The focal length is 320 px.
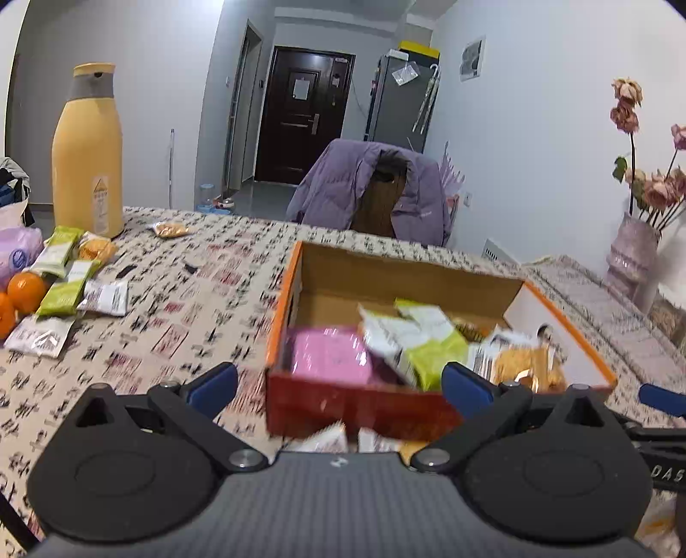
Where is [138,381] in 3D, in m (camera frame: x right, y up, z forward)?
(-0.172, -0.081, 0.226)

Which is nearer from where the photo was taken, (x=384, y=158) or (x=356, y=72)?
(x=384, y=158)

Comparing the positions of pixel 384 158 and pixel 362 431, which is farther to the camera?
pixel 384 158

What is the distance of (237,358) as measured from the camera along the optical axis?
0.283 metres

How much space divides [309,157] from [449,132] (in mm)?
2644

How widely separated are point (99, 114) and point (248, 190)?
3742 mm

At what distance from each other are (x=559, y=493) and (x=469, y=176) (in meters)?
2.090

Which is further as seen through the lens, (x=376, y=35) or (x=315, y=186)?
(x=376, y=35)

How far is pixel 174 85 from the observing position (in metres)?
1.992

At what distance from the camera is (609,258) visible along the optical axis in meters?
0.605

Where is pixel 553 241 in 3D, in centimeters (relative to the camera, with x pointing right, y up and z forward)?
(82.9, 17.6, 103.9)

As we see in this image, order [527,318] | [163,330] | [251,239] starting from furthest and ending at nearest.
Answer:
[251,239] → [527,318] → [163,330]

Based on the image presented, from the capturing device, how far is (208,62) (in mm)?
1946

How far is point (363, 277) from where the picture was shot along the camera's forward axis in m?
0.402

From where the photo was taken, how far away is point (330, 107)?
13.454ft

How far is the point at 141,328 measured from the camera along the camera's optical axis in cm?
28.5

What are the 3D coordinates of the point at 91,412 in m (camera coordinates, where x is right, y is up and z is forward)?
(-0.072, -0.037, 0.067)

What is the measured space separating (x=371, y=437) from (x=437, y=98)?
10.015 feet

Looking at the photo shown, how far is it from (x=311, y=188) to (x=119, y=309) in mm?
958

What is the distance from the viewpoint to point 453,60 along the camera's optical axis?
2102mm

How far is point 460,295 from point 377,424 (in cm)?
26.6

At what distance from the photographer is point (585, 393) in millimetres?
73

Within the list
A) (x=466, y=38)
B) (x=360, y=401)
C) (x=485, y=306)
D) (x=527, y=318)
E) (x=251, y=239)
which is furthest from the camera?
(x=466, y=38)
